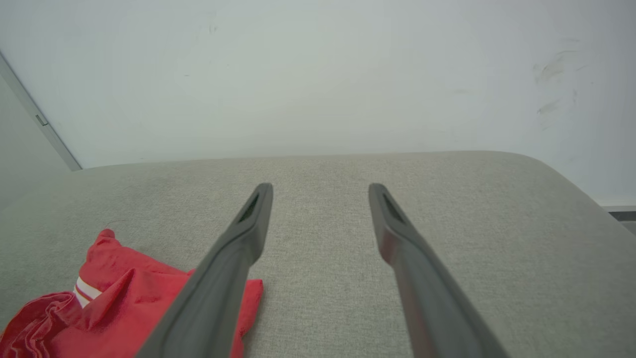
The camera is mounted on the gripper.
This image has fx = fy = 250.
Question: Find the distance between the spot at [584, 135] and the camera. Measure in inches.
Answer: Roughly 22.1 inches.

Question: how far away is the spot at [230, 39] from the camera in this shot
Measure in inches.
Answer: Roughly 21.6 inches.

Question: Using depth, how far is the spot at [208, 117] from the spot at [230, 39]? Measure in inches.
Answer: Roughly 8.4 inches.

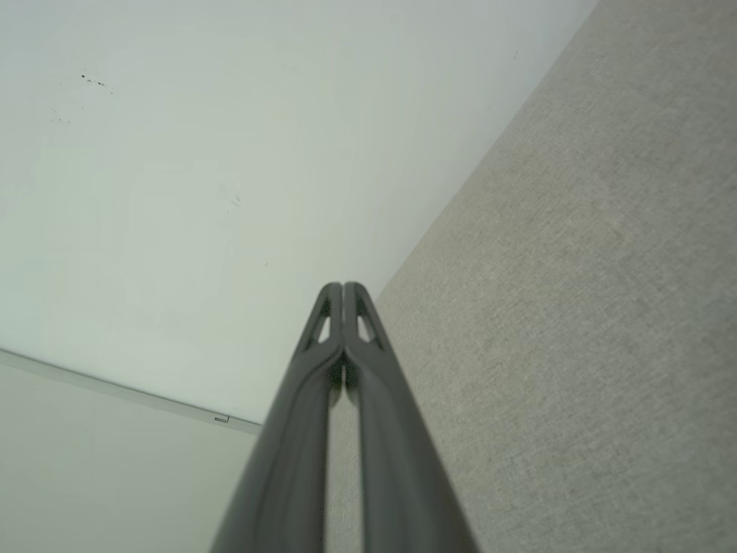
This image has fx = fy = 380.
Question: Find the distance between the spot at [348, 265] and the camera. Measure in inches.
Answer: Roughly 27.8 inches.

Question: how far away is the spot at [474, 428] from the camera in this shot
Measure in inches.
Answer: Roughly 9.8 inches.

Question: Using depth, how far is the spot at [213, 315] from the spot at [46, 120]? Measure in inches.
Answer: Roughly 17.5 inches.

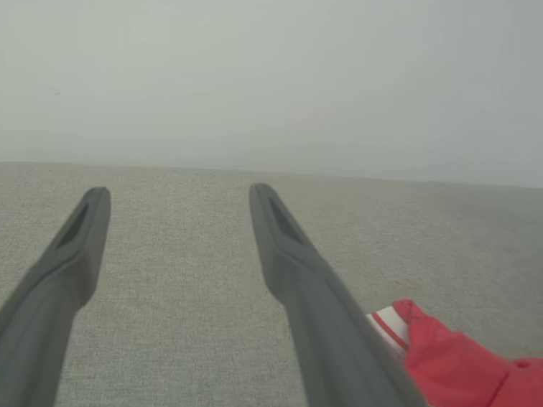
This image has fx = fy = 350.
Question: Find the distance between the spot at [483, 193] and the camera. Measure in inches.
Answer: Roughly 21.7 inches.

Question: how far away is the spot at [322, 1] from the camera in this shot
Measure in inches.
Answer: Roughly 21.0 inches.

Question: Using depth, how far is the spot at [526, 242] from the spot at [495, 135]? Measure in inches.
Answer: Roughly 14.8 inches.

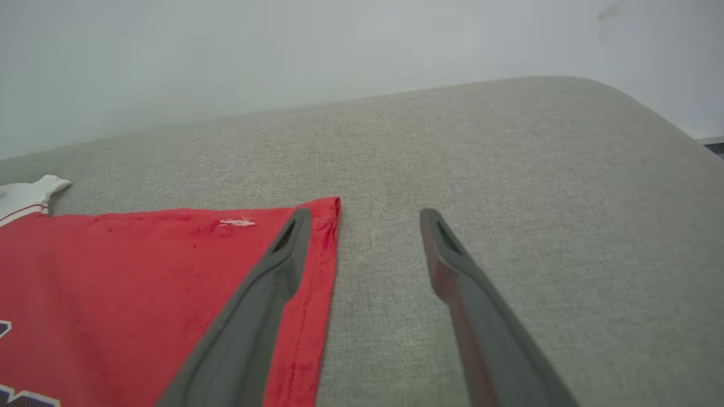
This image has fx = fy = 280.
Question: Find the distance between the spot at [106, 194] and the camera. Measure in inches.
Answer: Roughly 10.5 inches.

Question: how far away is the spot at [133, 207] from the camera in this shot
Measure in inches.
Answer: Roughly 9.7 inches.

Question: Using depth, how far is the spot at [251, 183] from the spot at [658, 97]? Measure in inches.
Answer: Roughly 31.2 inches.

